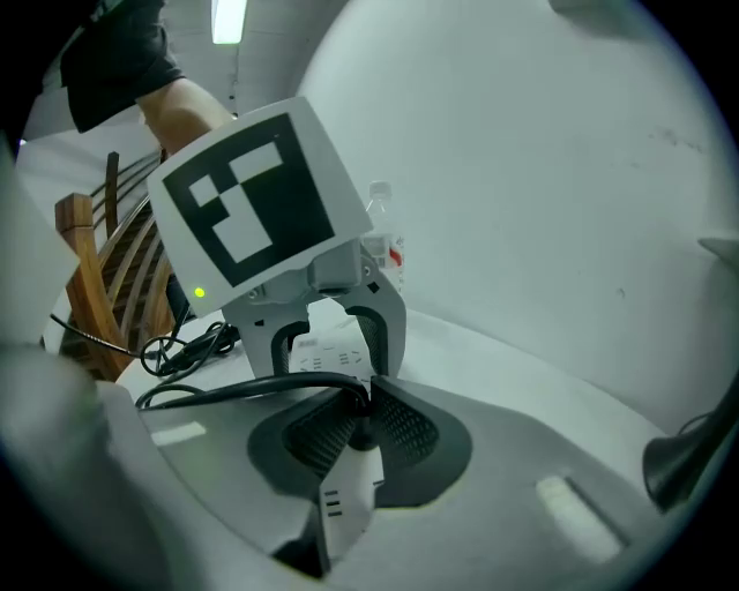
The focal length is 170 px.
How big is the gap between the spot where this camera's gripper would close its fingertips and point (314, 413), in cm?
5.8

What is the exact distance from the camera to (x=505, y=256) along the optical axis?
0.675 feet

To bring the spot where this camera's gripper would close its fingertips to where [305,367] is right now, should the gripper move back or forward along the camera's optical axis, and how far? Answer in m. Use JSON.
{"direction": "forward", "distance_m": 0.062}

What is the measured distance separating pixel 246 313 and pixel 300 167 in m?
0.104

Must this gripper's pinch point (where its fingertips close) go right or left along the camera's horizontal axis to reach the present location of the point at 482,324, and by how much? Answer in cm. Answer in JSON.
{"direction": "right", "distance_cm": 19.1}

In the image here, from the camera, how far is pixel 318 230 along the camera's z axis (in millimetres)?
85

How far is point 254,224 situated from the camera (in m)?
0.071

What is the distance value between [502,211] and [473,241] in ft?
0.202

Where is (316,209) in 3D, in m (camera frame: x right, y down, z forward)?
(-0.026, -0.042, 0.080)

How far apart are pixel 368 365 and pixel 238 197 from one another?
171mm

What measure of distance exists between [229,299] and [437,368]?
8.44 inches

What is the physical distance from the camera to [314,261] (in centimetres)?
9.8

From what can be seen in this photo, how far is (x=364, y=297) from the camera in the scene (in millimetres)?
132

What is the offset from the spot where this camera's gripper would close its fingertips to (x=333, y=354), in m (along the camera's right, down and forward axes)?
(-0.033, 0.016, 0.081)

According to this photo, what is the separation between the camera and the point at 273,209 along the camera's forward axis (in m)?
0.071

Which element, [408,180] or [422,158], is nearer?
[422,158]

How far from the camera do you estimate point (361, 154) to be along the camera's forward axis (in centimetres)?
41.4

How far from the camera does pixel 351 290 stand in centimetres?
12.9

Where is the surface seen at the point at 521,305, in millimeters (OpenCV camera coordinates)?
(211, 16, 198)

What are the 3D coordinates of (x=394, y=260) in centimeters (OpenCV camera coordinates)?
(3.4, -4.5, 23.2)

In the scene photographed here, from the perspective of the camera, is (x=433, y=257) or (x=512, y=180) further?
(x=433, y=257)

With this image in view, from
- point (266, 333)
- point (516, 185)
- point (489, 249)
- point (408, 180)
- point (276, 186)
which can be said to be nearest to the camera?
point (276, 186)

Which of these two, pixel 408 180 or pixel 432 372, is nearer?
pixel 432 372

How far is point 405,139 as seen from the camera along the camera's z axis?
0.287m

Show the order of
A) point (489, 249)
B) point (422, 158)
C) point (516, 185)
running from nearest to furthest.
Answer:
1. point (516, 185)
2. point (489, 249)
3. point (422, 158)

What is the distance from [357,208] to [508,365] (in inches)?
9.87

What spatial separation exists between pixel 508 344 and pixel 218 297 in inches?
13.15
